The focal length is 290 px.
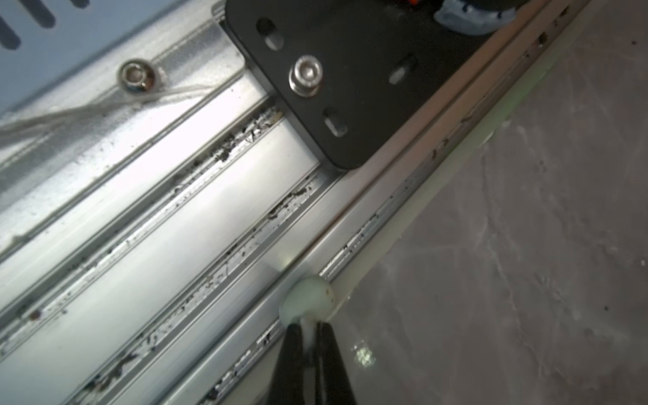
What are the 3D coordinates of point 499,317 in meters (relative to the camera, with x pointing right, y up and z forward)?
(0.077, -0.047, 0.135)

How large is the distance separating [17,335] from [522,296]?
0.187 m

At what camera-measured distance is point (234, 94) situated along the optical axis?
3.77 inches

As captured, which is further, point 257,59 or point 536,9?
point 536,9

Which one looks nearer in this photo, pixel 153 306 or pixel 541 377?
pixel 153 306

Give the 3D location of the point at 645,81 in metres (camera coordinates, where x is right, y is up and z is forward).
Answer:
(0.183, 0.066, 0.166)

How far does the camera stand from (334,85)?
0.321ft

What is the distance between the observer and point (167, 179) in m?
0.090

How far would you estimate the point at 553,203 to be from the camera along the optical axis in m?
0.145

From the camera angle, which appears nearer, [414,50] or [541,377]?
[414,50]

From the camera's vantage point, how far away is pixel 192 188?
0.307 feet

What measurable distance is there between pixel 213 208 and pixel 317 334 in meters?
0.050

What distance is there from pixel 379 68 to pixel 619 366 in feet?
0.616

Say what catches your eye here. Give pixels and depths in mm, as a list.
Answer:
- aluminium rail (176, 215): 92 mm
- pale green earbud (307, 296): 102 mm
- black bracket (331, 60): 97 mm

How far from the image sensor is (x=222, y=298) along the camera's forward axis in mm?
98

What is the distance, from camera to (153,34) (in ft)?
0.280

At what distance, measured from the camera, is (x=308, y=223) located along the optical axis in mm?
107

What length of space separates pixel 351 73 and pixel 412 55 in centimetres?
2.8
